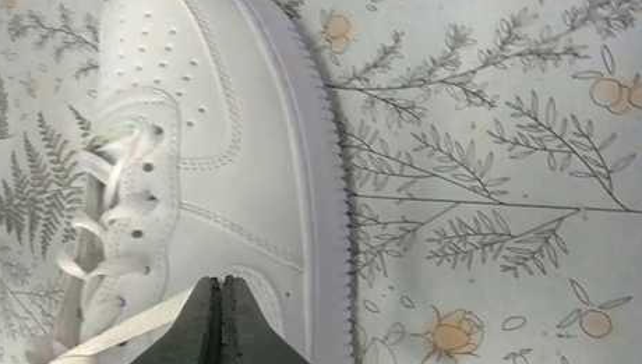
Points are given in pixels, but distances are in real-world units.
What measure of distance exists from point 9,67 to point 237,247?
254 mm

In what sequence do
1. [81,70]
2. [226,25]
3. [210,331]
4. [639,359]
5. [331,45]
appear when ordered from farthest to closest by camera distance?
[81,70], [331,45], [226,25], [639,359], [210,331]

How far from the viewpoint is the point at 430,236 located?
24.4cm

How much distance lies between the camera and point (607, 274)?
0.216 metres

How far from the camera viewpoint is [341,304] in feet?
0.782

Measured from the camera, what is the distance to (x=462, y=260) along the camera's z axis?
237 mm

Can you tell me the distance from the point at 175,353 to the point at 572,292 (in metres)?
0.168

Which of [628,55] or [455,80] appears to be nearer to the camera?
[628,55]

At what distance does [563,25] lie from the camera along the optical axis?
8.87 inches

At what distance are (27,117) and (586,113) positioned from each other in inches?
12.30

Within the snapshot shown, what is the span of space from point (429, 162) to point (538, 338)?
0.245 ft

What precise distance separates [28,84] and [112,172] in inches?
7.13

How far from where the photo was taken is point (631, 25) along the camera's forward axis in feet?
0.708

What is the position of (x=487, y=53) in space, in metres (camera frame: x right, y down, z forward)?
(0.060, -0.047, 0.236)

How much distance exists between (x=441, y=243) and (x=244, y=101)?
93 mm

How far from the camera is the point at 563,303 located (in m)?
0.221

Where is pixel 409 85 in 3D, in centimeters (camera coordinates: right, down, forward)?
(3.4, -3.8, 24.9)

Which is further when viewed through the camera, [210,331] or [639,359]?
[639,359]

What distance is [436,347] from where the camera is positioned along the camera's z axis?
24.1cm

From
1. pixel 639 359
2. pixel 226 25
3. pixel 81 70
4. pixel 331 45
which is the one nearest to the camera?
pixel 639 359

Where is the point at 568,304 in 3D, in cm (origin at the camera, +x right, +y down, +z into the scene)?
(8.4, 4.3, 22.0)

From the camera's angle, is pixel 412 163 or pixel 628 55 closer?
pixel 628 55

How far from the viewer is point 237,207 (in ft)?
0.739
